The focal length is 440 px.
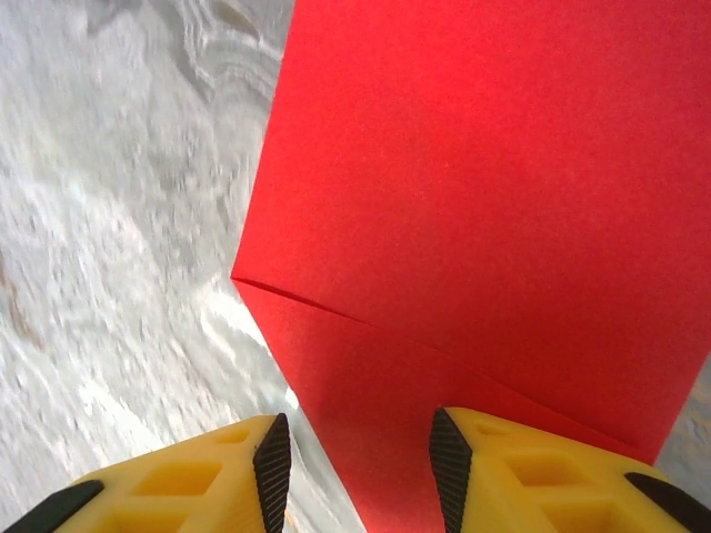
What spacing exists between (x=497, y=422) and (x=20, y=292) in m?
0.136

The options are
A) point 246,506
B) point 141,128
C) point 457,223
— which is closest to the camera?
point 246,506

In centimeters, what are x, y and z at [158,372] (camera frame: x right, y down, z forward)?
(-5.3, 2.8, 11.5)

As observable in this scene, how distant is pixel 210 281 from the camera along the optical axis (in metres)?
0.108

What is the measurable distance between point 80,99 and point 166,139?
30mm

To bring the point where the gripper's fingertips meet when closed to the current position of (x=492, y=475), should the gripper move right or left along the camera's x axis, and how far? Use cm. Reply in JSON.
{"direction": "right", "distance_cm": 1.9}

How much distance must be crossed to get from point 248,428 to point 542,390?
0.058m

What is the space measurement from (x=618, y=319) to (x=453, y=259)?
33 mm

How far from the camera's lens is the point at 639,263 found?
79 millimetres

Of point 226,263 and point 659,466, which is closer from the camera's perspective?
point 659,466

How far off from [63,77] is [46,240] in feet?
0.148

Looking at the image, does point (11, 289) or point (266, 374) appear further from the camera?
point (11, 289)

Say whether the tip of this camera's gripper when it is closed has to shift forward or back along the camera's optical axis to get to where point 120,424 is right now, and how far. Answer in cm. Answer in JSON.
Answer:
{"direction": "forward", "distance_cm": 2.8}

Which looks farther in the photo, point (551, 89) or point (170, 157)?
point (170, 157)

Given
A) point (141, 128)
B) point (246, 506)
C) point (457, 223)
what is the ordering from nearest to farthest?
1. point (246, 506)
2. point (457, 223)
3. point (141, 128)

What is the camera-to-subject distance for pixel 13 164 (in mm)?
123

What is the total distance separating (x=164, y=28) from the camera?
10.5 cm

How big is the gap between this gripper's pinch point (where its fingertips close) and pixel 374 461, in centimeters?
1.1

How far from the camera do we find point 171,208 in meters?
0.109

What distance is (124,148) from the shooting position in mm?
112

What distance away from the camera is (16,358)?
5.14 inches

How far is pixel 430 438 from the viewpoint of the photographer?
0.312 feet

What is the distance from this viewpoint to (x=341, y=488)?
103 millimetres

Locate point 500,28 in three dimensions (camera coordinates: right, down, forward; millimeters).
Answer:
(27, -46, 82)

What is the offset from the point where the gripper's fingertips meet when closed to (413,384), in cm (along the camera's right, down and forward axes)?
(1.1, -1.0, 0.1)

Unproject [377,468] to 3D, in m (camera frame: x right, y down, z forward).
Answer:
(0.005, 0.046, 0.099)

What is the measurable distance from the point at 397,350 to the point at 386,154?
42 mm
